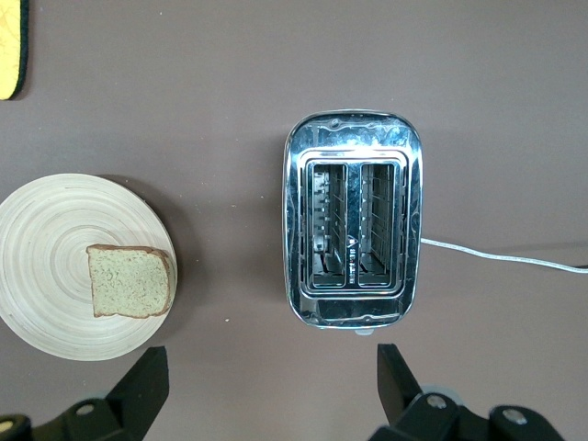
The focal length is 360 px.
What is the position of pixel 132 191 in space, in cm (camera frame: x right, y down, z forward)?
(-26.3, -4.9, 57.1)

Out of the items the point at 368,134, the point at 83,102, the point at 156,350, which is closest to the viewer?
the point at 156,350

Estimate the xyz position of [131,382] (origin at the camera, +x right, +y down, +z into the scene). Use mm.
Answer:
(-56, 55, 120)

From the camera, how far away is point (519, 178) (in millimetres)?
568

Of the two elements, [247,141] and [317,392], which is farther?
[317,392]

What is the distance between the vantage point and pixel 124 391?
4.50 inches

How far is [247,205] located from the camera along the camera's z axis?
574mm

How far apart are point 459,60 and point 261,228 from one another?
40.3 cm

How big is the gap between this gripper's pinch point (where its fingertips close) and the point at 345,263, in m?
0.254

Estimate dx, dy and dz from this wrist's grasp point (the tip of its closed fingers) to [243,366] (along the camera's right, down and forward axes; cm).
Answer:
(-8.0, 19.2, 45.5)

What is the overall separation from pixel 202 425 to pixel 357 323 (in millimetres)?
414

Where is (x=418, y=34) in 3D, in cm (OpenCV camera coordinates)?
(18.5, -28.4, 53.4)

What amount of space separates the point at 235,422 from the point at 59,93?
2.050 feet

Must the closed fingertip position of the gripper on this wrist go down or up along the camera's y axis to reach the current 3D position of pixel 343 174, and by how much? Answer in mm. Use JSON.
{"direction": "up", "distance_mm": 114}

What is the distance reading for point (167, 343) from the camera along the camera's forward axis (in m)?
0.613

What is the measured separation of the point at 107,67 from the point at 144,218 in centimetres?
23.8

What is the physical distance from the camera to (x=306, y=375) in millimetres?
622

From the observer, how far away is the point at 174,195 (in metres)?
0.572

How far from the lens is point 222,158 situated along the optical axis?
56.2 cm

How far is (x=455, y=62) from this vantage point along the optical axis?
1.770 feet

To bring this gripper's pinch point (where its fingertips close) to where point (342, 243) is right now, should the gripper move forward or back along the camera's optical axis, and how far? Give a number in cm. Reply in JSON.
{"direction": "forward", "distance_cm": 25.9}

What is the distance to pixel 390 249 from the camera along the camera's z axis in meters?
0.417

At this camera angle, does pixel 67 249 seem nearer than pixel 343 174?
No

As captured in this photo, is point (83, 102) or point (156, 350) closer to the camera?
point (156, 350)

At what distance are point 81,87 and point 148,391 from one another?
0.568m

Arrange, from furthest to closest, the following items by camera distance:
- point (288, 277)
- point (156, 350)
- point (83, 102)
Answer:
1. point (83, 102)
2. point (288, 277)
3. point (156, 350)

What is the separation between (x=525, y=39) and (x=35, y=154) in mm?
784
